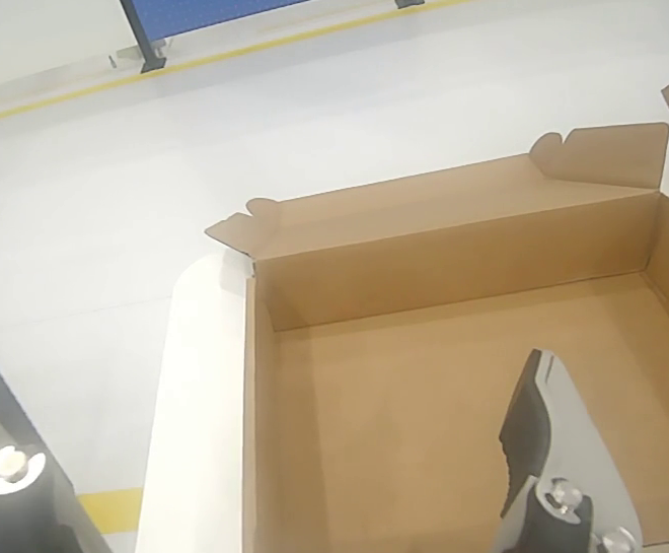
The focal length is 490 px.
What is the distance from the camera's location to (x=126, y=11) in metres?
2.730

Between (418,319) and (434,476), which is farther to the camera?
(418,319)

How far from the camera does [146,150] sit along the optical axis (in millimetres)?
2260

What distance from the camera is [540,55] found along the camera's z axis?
88.71 inches

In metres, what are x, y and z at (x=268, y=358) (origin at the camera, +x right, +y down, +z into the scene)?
(-0.050, 0.061, 0.358)

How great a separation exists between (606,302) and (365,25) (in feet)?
9.066

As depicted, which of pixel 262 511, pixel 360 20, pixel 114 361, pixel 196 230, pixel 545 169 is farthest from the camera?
pixel 360 20

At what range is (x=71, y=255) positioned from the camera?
180.4 centimetres

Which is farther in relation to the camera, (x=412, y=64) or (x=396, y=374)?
(x=412, y=64)

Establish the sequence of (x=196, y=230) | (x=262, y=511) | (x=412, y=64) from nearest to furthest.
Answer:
(x=262, y=511)
(x=196, y=230)
(x=412, y=64)

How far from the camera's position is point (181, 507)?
0.310m

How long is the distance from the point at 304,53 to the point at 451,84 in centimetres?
88.9

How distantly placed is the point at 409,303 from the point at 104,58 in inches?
130.21

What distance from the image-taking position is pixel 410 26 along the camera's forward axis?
268.7 cm

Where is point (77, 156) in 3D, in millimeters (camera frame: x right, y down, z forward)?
(-1270, -597, 2349)

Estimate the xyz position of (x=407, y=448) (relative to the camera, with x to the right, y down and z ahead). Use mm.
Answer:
(51, 118, 328)

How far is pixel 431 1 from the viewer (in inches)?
113.61

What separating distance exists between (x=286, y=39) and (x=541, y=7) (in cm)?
133.3

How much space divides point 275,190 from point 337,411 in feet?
5.203

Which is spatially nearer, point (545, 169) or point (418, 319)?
point (418, 319)

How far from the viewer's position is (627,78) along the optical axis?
6.642 ft

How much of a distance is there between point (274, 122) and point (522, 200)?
1958 millimetres

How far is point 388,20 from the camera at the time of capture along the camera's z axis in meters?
2.788
